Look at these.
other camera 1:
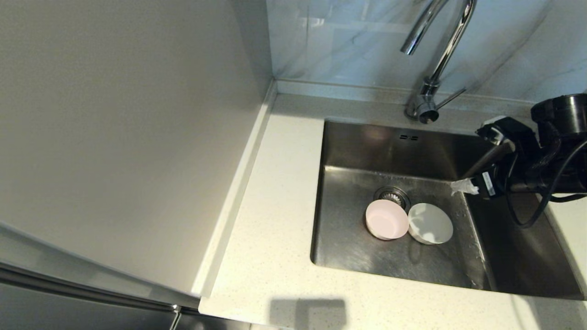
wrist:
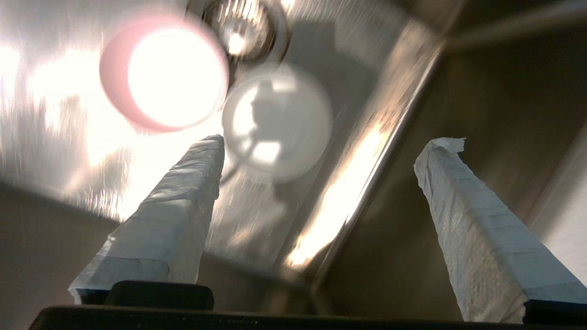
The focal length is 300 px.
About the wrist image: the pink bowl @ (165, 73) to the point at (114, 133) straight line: 91 mm
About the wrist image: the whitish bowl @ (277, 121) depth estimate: 374 mm
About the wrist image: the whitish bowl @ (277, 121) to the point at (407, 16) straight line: 210 mm
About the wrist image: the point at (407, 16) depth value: 367 mm
